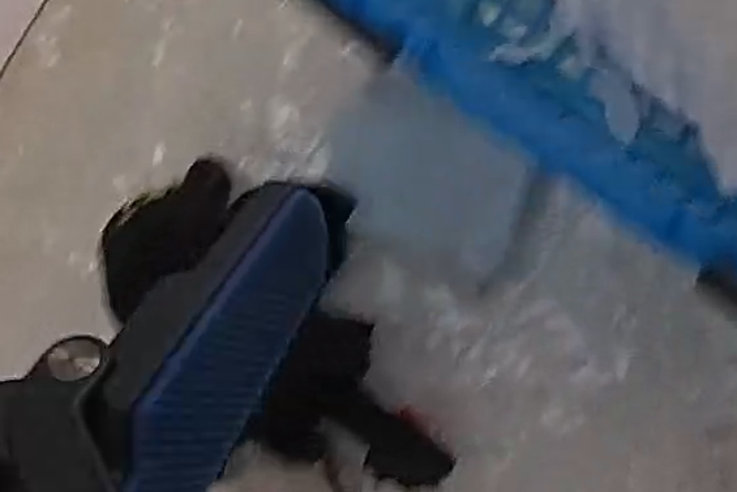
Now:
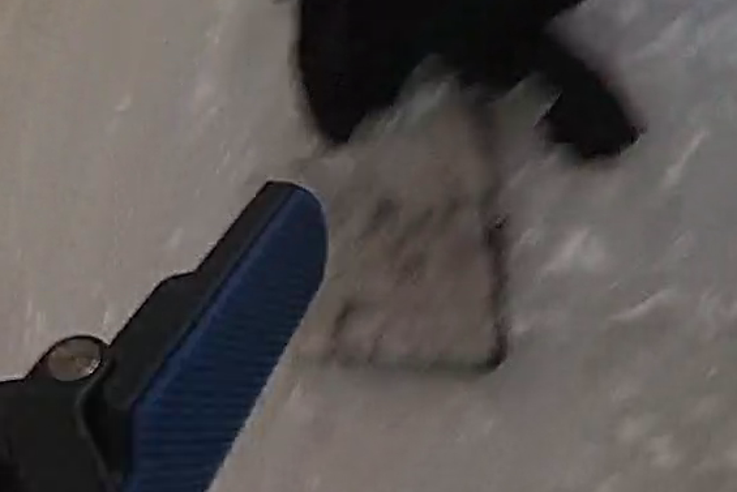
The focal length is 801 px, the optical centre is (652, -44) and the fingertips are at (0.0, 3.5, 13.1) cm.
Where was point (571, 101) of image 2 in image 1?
[384, 446]
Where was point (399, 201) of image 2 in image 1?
out of view
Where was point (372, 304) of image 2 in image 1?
out of view
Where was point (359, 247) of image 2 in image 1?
out of view
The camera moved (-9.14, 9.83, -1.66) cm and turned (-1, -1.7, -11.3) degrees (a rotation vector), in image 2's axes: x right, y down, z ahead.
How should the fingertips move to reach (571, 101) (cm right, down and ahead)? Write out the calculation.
Match in image 1: (384, 446)
Lens distortion: too large to triangulate
Estimated depth ~ 25.2 cm
Right of the camera = (x - centre x) * depth / focal length = (571 - 652) * 25.2 / 801 = -2.5 cm
Down from the camera = (y - centre y) * depth / focal length = (101 - (-44)) * 25.2 / 801 = 4.6 cm
From the fingertips = (right, down, depth) - fingertips = (-2.5, 4.6, 25.2) - (0.0, 3.5, 13.1) = (-2.5, 1.1, 12.1) cm
Between the fingers? no
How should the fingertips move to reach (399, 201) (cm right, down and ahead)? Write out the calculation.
Match in image 1: out of view, so can't triangulate
Estimated depth ~ 25.3 cm
Right of the camera ~ -8.6 cm
Down from the camera ~ 8.3 cm
From the fingertips = (right, down, depth) - fingertips = (-8.6, 8.3, 25.3) - (0.0, 3.5, 13.1) = (-8.6, 4.8, 12.2) cm
Between the fingers? no
